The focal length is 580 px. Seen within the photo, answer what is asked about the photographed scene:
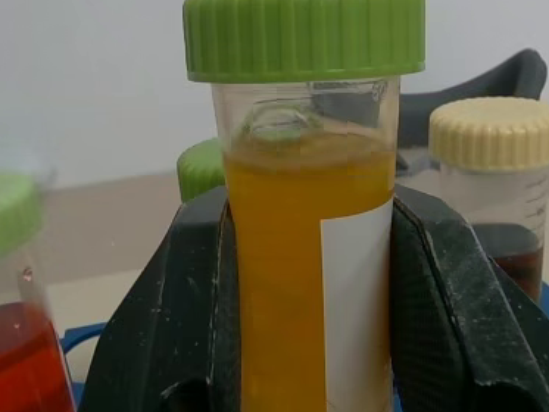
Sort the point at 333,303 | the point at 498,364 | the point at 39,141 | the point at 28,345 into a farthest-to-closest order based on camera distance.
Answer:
the point at 39,141, the point at 28,345, the point at 333,303, the point at 498,364

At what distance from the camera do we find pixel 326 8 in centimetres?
6.6

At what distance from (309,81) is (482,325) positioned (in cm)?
3.3

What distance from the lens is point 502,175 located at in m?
0.16

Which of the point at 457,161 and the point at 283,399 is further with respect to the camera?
the point at 457,161

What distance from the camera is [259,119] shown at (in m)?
0.07

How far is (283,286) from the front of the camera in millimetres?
80

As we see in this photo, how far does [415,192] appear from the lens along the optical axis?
89mm

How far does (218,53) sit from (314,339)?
4.0 cm

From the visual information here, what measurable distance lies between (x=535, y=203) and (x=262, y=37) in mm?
119

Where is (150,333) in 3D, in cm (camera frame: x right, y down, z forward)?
(-1.3, 1.4, 6.4)

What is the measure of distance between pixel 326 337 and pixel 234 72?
38 millimetres

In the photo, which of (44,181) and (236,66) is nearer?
(236,66)

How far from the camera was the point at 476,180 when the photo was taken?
0.16 m

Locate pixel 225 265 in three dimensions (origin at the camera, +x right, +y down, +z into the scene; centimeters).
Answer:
(-0.6, 0.8, 7.6)

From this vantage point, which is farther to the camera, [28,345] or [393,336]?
[28,345]

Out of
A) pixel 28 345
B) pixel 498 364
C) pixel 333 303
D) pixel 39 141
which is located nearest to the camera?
pixel 498 364

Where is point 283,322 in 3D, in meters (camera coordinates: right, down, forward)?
(0.001, 0.016, 0.081)

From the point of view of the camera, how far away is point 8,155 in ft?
1.60

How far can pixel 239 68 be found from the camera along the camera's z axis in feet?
0.23

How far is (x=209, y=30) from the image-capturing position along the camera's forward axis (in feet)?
0.23

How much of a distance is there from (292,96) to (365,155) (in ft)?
0.04
